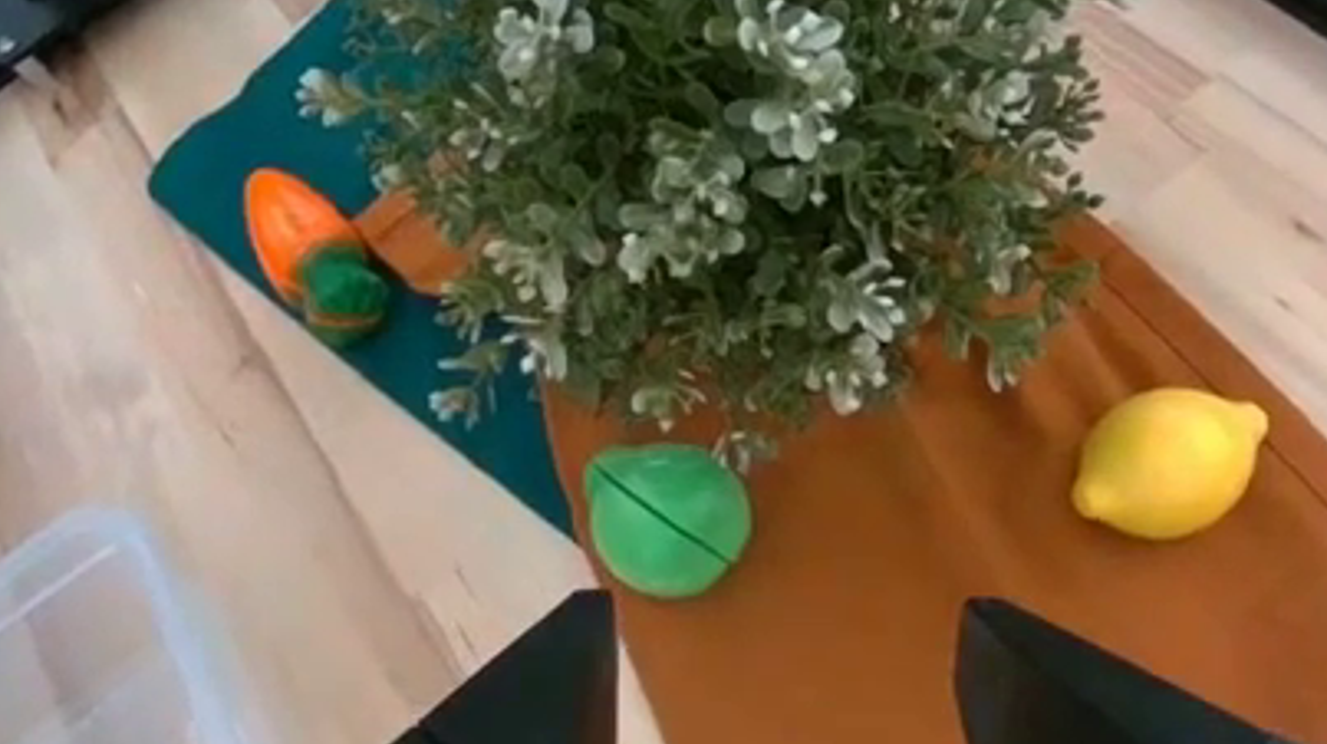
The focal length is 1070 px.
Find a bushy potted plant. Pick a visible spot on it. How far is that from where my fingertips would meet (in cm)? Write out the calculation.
Where the fingertips would meet: pixel (771, 644), depth ~ 10.9 cm
Bushy potted plant: pixel (729, 90), depth ~ 23.2 cm
Forward = object depth - fingertip depth = 23.2 - 10.9 = 12.3 cm
Right of the fingertips ~ 0.3 cm
Down from the fingertips ~ -9.9 cm
Total distance = sqrt(forward**2 + right**2 + down**2) = sqrt(12.3**2 + 0.3**2 + (-9.9)**2) = 15.8 cm
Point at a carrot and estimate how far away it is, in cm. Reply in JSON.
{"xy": [301, 238], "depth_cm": 42.7}
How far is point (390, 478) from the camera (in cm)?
41.2
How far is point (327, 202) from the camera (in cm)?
44.2
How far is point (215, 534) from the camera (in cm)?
42.3
